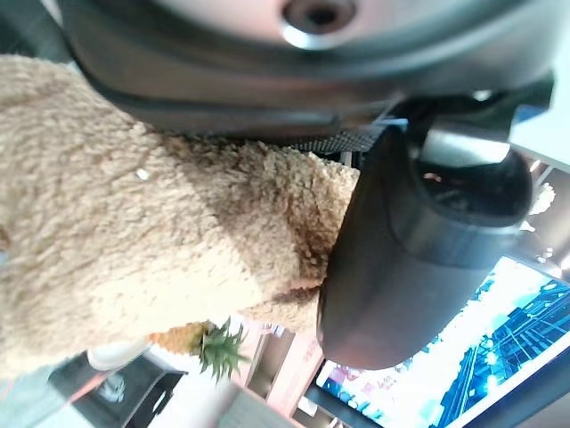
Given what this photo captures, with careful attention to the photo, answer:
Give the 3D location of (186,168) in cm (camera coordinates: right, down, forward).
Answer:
(-3.2, -1.5, 7.5)

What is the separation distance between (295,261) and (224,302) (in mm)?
24

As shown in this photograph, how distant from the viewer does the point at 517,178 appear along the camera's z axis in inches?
2.14

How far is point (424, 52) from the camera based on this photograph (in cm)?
4.7

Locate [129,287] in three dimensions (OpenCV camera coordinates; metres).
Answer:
(-0.041, 0.015, 0.064)

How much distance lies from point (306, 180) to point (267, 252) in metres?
0.025

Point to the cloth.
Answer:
(134, 241)

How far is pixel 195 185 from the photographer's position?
0.247ft

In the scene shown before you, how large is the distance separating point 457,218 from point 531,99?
0.033m

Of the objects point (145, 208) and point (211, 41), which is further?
point (145, 208)

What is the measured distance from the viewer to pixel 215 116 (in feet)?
0.201

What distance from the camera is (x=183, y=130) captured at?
0.222ft

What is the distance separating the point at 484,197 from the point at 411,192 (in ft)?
0.048

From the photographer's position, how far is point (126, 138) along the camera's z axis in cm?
7.1

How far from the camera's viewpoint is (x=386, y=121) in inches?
2.49

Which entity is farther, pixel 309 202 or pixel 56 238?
pixel 309 202

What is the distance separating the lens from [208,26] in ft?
0.146
